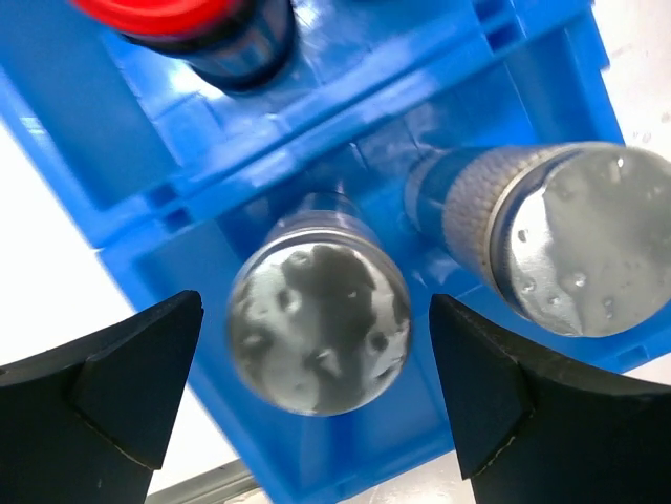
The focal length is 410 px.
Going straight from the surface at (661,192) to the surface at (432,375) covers 142 millimeters.
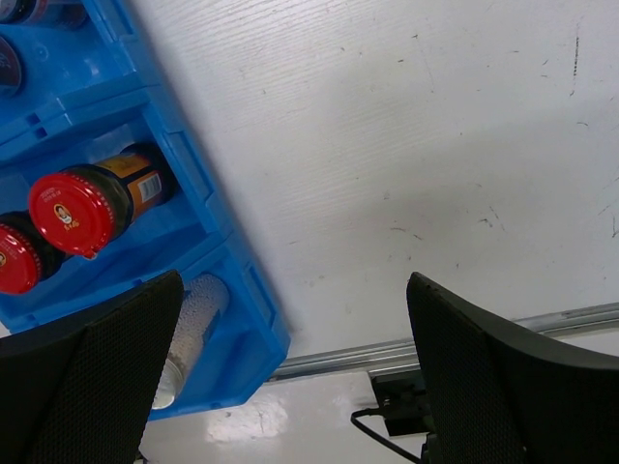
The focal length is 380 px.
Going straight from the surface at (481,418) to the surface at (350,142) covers 311 millimeters.
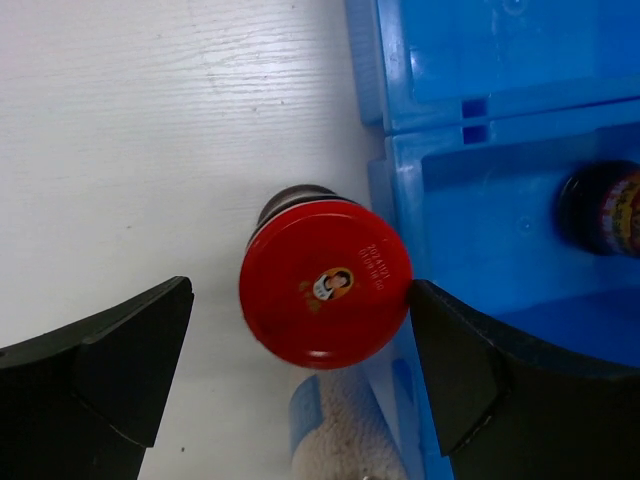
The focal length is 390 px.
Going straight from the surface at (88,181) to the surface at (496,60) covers 286 millimeters.
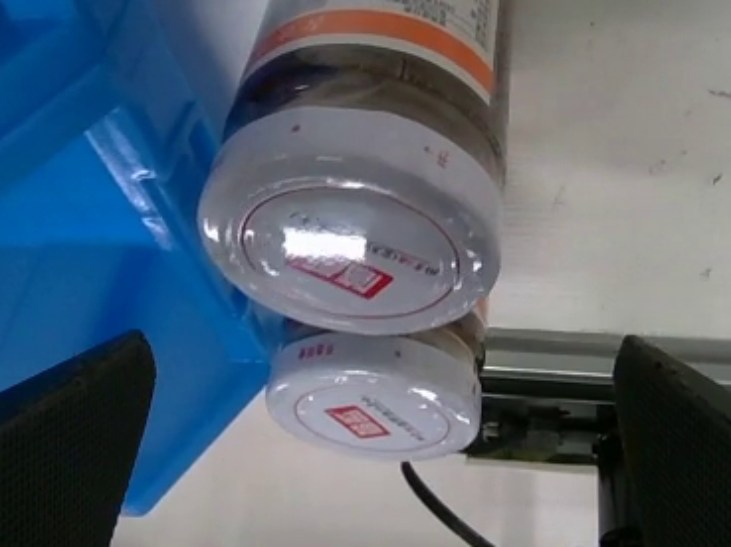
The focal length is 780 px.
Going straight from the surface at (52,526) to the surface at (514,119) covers 184 millimeters.
